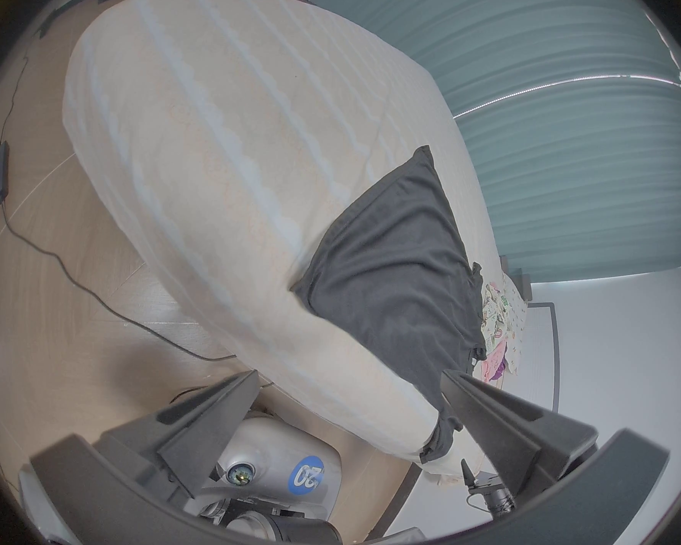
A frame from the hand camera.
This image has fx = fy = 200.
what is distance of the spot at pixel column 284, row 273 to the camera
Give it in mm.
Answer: 155 mm
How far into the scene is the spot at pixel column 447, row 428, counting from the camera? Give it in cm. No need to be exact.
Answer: 34 cm
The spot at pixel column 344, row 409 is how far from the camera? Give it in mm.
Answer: 222 mm
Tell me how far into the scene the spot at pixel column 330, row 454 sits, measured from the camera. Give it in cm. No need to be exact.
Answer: 34 cm
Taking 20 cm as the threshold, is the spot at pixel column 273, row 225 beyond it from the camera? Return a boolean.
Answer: false
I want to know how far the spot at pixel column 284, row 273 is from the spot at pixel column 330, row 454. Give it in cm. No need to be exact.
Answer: 45 cm
